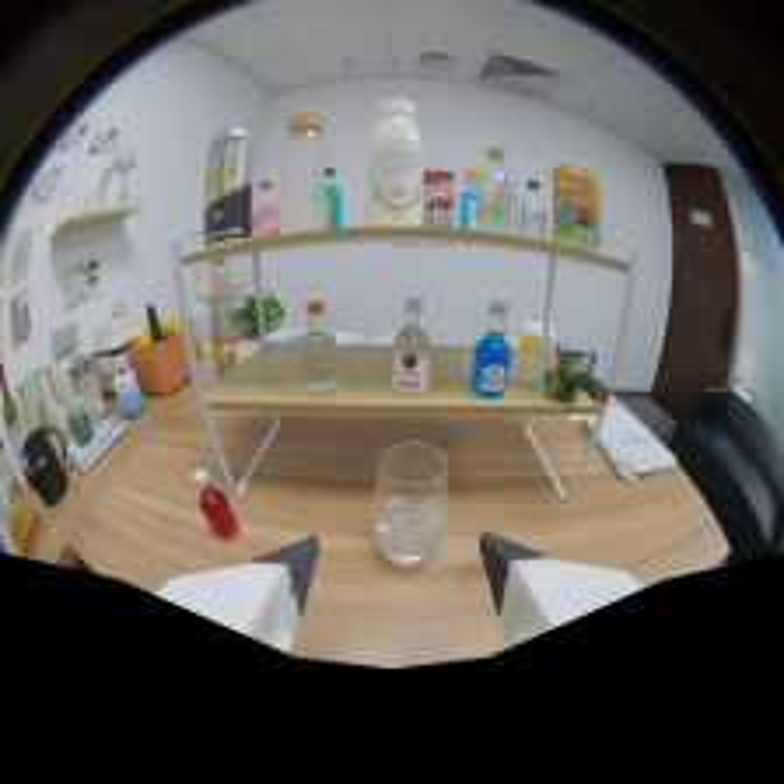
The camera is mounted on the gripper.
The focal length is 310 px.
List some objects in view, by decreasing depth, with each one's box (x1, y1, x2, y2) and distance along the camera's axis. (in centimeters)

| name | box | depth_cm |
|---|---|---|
| white bottle | [192, 304, 220, 378] | 74.1 |
| white bottle | [522, 315, 553, 350] | 70.8 |
| two-tier wooden shelf | [175, 228, 637, 500] | 37.4 |
| white bottle | [522, 182, 550, 238] | 31.3 |
| clear glass liquor bottle | [301, 301, 340, 396] | 31.1 |
| clear drinking glass | [374, 441, 448, 567] | 30.3 |
| blue liquor bottle | [472, 301, 511, 399] | 29.8 |
| clear glass liquor bottle | [392, 298, 430, 396] | 29.7 |
| small red bottle | [192, 469, 238, 539] | 29.0 |
| clear glass liquor bottle | [480, 147, 518, 231] | 22.3 |
| black tall can | [203, 126, 256, 245] | 21.6 |
| white bottle | [368, 98, 424, 228] | 20.7 |
| colorful yellow can | [553, 164, 602, 248] | 20.5 |

